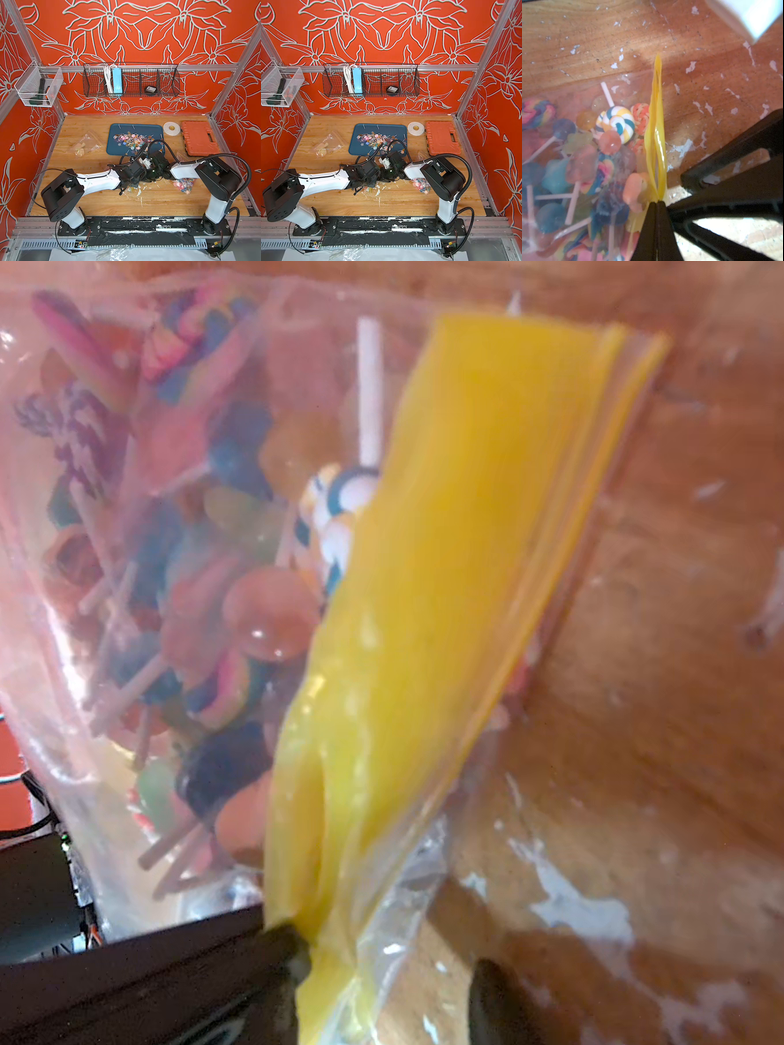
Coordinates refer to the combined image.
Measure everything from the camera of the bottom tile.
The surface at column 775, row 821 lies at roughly 2in from the camera.
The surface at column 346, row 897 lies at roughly 4in from the camera.
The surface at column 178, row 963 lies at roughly 4in from the camera.
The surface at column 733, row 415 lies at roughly 2in from the camera.
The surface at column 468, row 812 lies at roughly 4in from the camera.
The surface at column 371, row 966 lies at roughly 4in from the camera.
